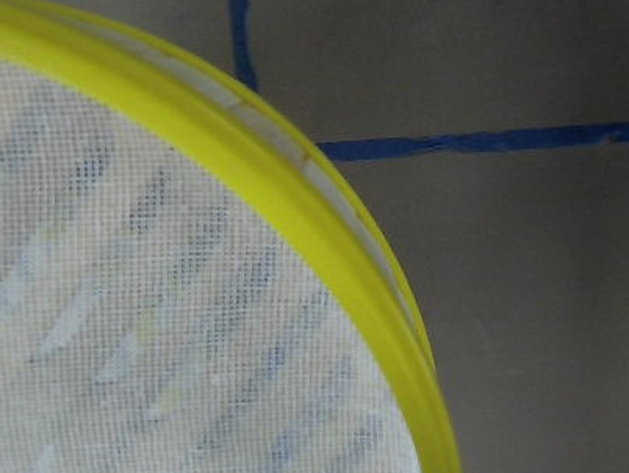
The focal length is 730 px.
At what distance from the camera does the point at column 185, row 310 appear, in inches?
The point at column 185, row 310 sits about 7.2 in away.

I'm trying to figure out how much farther back the point at column 5, row 126 is than the point at column 435, row 406. Any idea, in inches?
The point at column 5, row 126 sits 1.4 in further back.

How far away does the point at column 481, row 149 sit from the point where this was shot, in inches?
About 14.1 in.

what depth is the point at column 130, row 124 at
Report lengths in inches.
Roughly 6.5 in.

the point at column 598, row 215 or the point at column 348, row 328 nearer to camera
The point at column 348, row 328.

